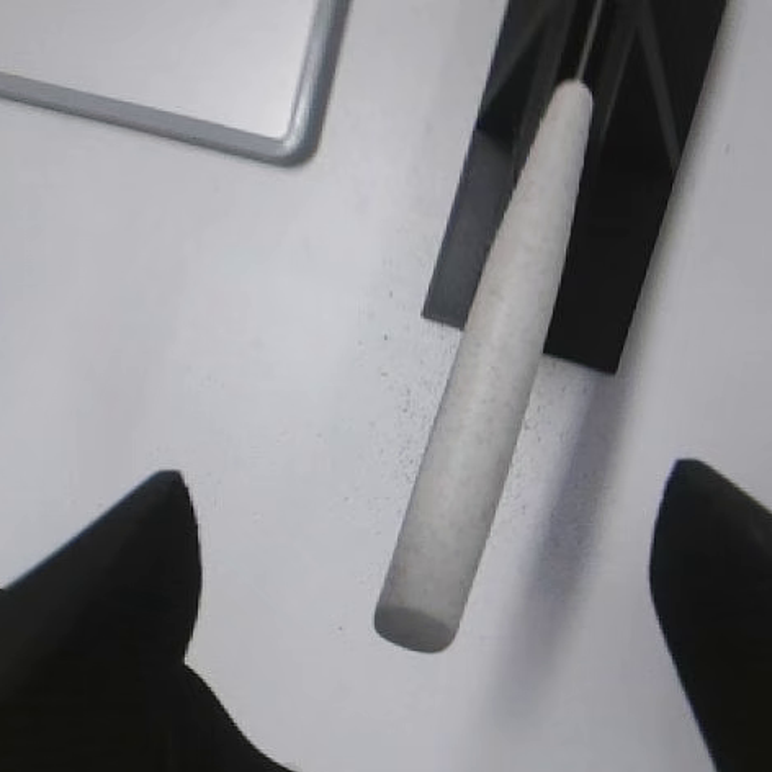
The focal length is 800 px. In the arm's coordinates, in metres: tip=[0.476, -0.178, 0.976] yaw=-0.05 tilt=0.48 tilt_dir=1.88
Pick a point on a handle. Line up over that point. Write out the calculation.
Handle: pixel (491, 377)
Spot straight below the gripper: (465, 487)
Offset right in the picture ≈ 0.006 m
Offset up in the picture ≈ 0.022 m
Picture right, in the arm's axes = (cos(yaw), sin(yaw)) = (cos(-0.05), sin(-0.05)) = (0.999, -0.050)
Picture up, in the arm's axes = (-sin(yaw), cos(yaw)) = (0.050, 0.999)
Move = offset right × picture right + offset up × picture up = 0.006 × (0.999, -0.050) + 0.022 × (0.050, 0.999) = (0.007, 0.022) m
Target = tip + move = (0.476, -0.178) + (0.007, 0.022) = (0.483, -0.156) m
Distance to move = √(0.007² + 0.022²) = 0.023 m
Lined up before moving (within 0.02 m)? 0.023 ≥ 0.02, so no
